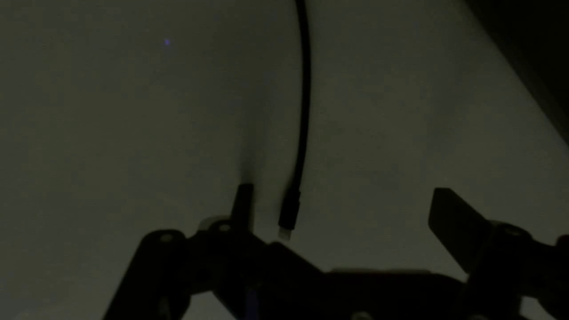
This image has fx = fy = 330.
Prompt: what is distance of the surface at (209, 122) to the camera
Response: 14.8 cm

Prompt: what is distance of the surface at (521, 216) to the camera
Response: 20.7 cm

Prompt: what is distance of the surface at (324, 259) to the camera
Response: 18.5 cm

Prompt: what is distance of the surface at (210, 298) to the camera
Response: 17.7 cm

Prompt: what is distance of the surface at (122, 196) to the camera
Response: 15.0 cm

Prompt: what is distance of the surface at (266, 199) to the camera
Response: 16.5 cm

